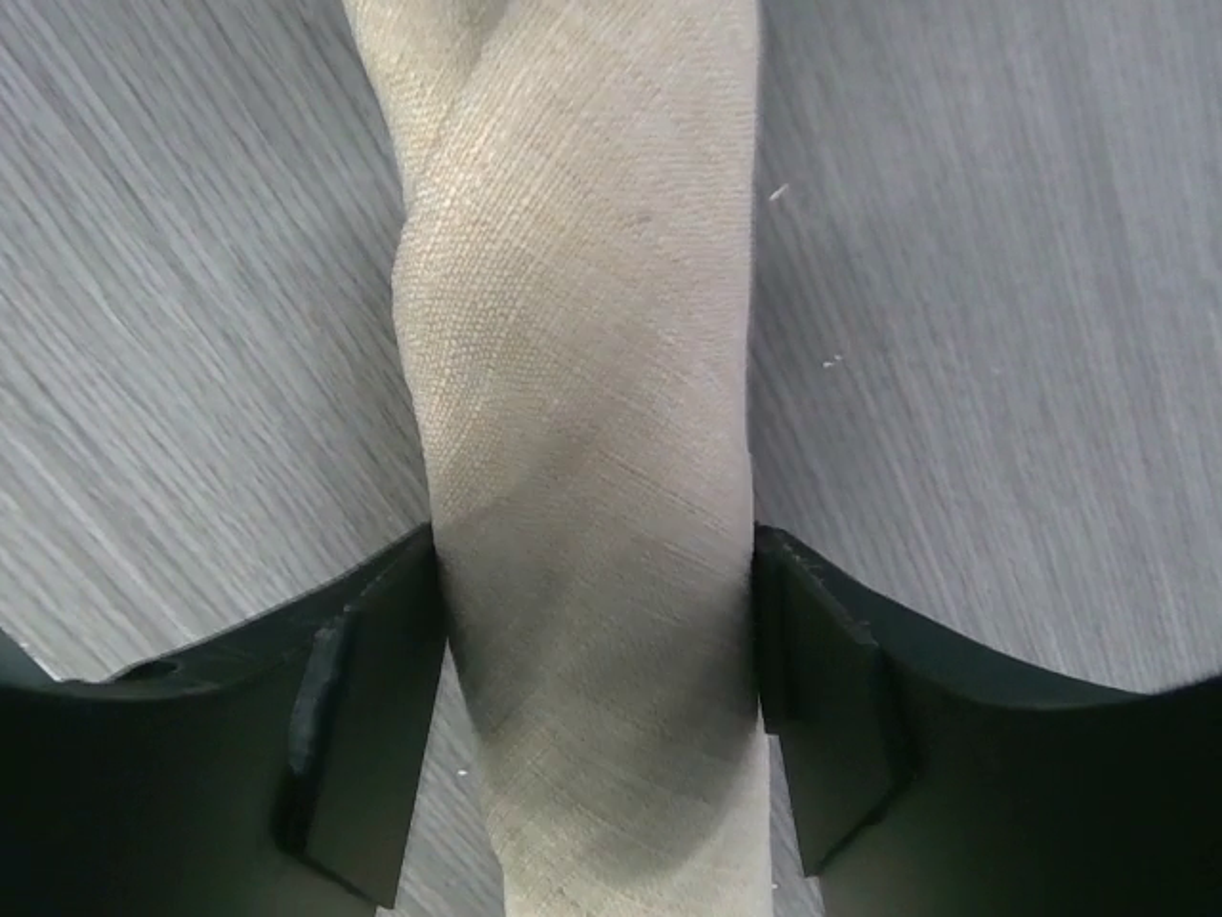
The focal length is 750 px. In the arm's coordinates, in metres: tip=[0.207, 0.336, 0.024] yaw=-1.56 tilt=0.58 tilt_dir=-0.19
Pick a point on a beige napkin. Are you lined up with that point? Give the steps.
Beige napkin: pixel (575, 134)
Where the gripper would land: (599, 547)
Gap right in the image: about -0.006 m
Gap up in the image: about 0.073 m
Image right, in the arm's axes = (cos(yaw), sin(yaw)) = (cos(-1.56), sin(-1.56)) = (0.011, -1.000)
Image up, in the arm's axes = (-sin(yaw), cos(yaw)) = (1.000, 0.011)
Move = gap right * image right + gap up * image up = -0.006 * (0.011, -1.000) + 0.073 * (1.000, 0.011) = (0.073, 0.007) m
Target = tip + move = (0.207, 0.336) + (0.073, 0.007) = (0.280, 0.343) m
Distance to move = sqrt(0.073^2 + 0.007^2) = 0.073 m
Lined up (within 0.02 m)? 0.073 >= 0.02, so no
